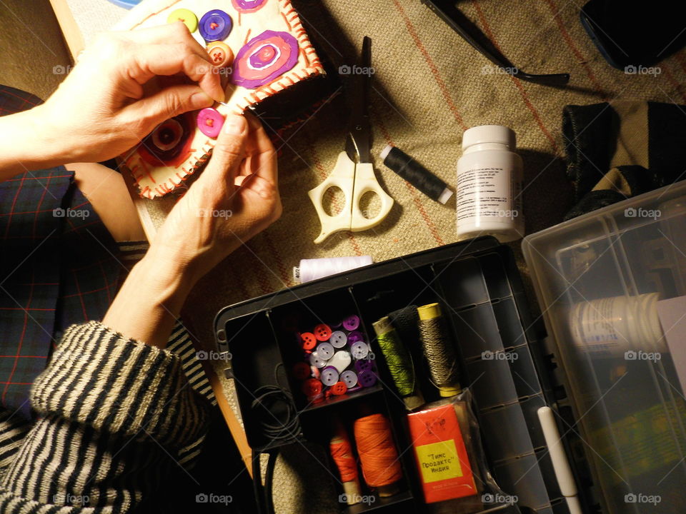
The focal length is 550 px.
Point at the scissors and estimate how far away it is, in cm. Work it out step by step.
Position in the image: (353, 163)
Opposite edges: (346, 230), (369, 38)
Size in the image = √((369 − 346)² + (230 − 38)²) = 193 px
Real size ≈ 14.7 cm
Distance from the camera = focal length × real size / size in the image = 550 × 14.7 / 193 = 41.9 cm
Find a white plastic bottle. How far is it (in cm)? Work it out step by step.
Position in the image: (489, 185)
Opposite edges: (488, 125), (491, 235)
Size in the image = √((491 − 488)² + (235 − 125)²) = 110 px
Real size ≈ 7.5 cm
Distance from the camera = focal length × real size / size in the image = 550 × 7.5 / 110 = 37.5 cm
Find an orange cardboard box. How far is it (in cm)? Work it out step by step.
Position in the image: (441, 454)
Opposite edges: (429, 408), (451, 499)
Size in the image = √((451 − 429)² + (499 − 408)²) = 94 px
Real size ≈ 5.7 cm
Distance from the camera = focal length × real size / size in the image = 550 × 5.7 / 94 = 33.4 cm
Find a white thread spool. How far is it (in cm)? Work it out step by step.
Position in the image: (327, 267)
Opposite edges: (293, 273), (371, 258)
Size in the image = √((371 − 293)² + (273 − 258)²) = 79 px
Real size ≈ 5.8 cm
Distance from the camera = focal length × real size / size in the image = 550 × 5.8 / 79 = 40.4 cm
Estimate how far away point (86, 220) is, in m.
0.386
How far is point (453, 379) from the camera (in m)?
0.347
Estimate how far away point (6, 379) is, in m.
0.357
